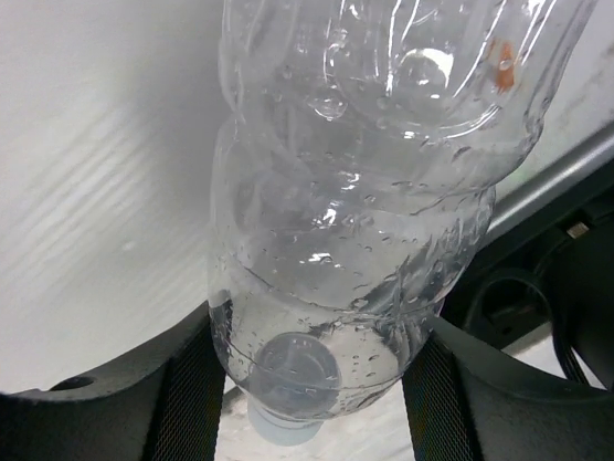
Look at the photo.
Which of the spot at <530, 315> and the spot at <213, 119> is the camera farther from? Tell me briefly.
The spot at <530, 315>, by depth.

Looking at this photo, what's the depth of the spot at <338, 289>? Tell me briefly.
Roughly 10 cm from the viewpoint.

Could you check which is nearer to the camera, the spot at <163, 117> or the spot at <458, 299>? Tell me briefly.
The spot at <163, 117> is closest.

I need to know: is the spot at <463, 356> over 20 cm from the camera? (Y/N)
N

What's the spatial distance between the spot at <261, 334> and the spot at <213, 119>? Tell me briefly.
I get 7 cm.

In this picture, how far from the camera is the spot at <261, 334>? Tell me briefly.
It's about 10 cm away.

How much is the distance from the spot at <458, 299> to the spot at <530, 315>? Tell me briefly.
It comes to 5 cm.

